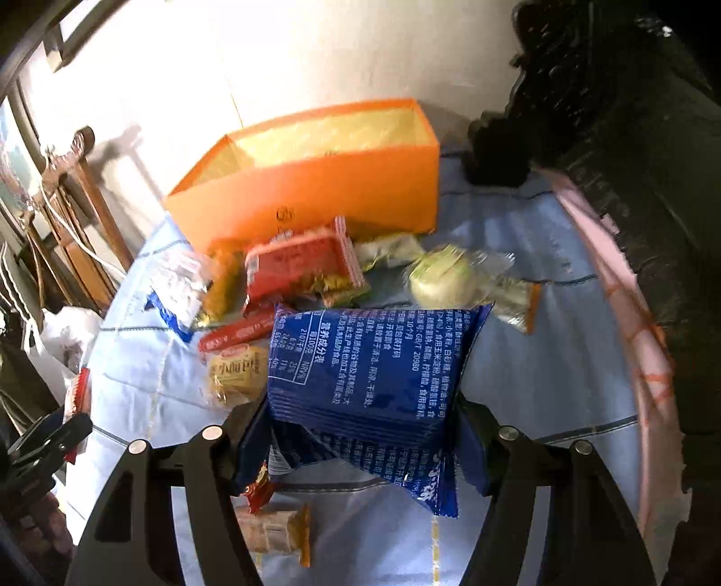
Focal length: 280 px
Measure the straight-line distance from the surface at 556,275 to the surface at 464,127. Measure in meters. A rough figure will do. About 0.29 meters.
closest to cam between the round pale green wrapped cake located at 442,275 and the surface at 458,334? The surface at 458,334 is closer.
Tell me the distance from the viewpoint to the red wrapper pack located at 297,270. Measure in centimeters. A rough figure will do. Its depth is about 25 centimeters.
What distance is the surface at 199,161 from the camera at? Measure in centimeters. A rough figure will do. Roughly 33 centimeters.
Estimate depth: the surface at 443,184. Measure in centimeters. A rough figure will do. I'd estimate 38 centimeters.
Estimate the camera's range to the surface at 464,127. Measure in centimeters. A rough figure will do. 38 centimeters.
